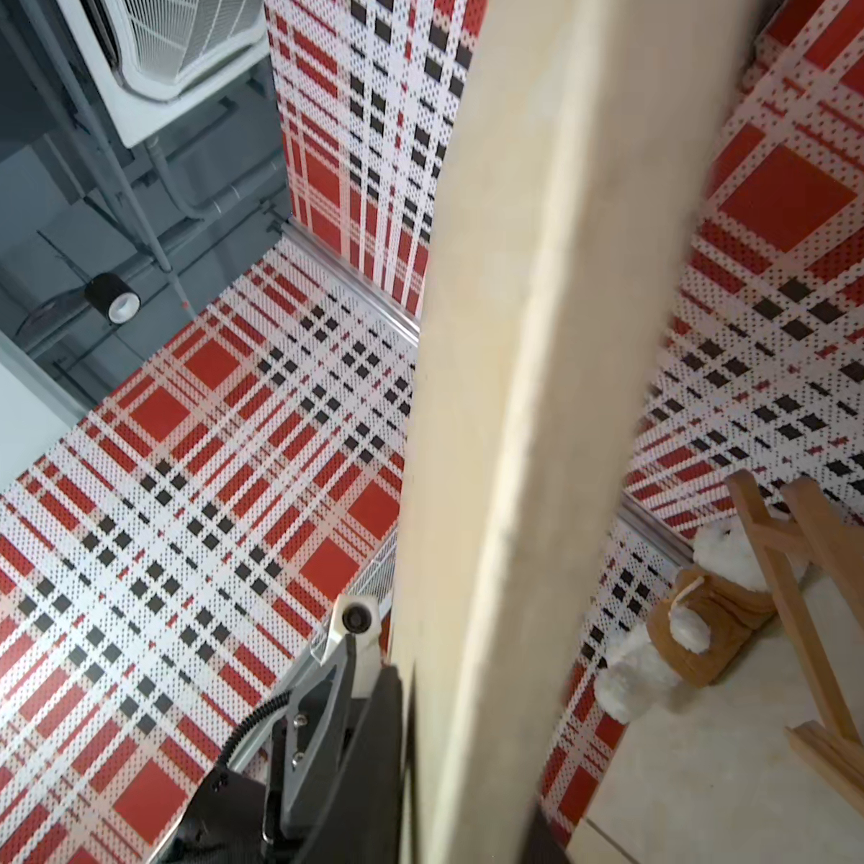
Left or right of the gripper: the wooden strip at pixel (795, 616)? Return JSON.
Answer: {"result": "right"}
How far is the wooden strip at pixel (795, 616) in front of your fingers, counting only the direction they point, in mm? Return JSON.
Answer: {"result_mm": 218}
